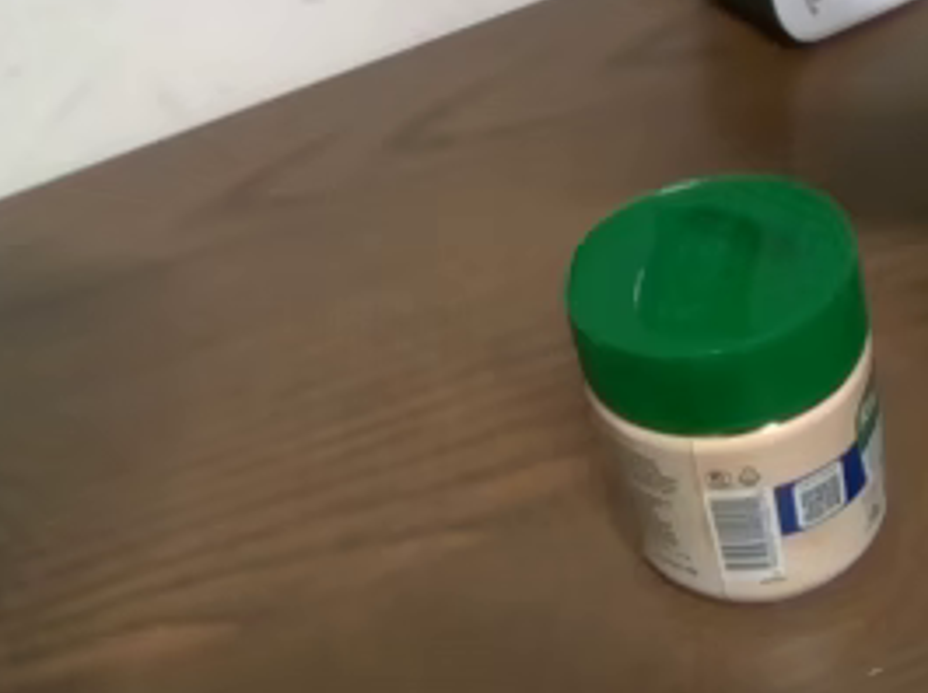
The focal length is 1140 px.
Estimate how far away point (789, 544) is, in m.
0.263
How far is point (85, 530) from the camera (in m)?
0.369
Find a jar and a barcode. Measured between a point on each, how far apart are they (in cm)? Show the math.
Jar: pixel (716, 295), depth: about 24.7 cm
Barcode: pixel (740, 509), depth: about 25.6 cm
Gap across the image: about 4.9 cm
Depth gap = 25.6 - 24.7 = 0.9 cm
Distance = sqrt(gap across the image^2 + depth gap^2) = sqrt(4.9^2 + 0.9^2) = 5.0 cm
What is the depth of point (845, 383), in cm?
24.7
